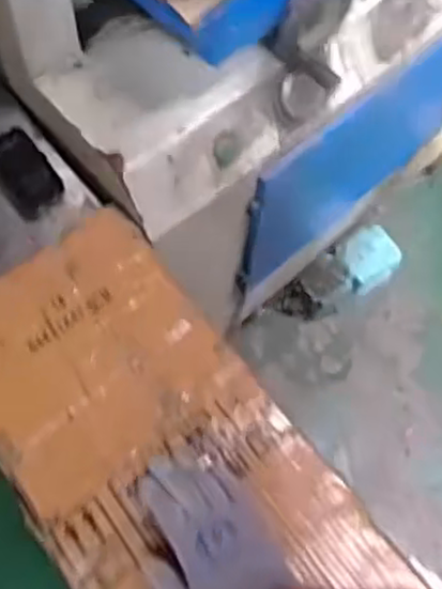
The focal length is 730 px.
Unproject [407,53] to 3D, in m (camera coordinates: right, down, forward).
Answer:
(0.250, -0.322, 0.967)

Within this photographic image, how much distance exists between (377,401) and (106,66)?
0.967 meters

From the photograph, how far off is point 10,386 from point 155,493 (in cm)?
17.4

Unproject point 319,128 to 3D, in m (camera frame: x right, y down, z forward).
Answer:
(0.125, -0.211, 0.925)

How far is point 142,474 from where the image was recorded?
714 millimetres

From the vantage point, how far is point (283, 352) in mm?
1546

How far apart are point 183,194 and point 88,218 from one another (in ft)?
0.366

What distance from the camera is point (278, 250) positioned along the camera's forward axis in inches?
48.35

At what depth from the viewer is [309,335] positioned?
157.2cm

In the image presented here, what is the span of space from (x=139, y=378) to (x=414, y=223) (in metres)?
1.064

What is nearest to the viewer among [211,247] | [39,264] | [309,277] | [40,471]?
[40,471]

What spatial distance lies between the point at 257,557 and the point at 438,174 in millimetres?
1273

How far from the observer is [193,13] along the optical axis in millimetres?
625

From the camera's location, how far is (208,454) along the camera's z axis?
0.732 m

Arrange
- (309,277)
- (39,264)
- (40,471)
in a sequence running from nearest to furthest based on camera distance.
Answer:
(40,471), (39,264), (309,277)

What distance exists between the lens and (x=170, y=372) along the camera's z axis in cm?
76.1

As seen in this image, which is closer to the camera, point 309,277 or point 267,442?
point 267,442

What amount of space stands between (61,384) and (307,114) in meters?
0.428

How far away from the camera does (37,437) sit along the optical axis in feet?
2.361

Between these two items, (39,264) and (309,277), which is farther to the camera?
(309,277)

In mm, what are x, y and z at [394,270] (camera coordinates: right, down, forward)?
(348, -57, 1560)

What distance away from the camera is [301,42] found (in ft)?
2.473

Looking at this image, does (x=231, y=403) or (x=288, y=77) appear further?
(x=288, y=77)
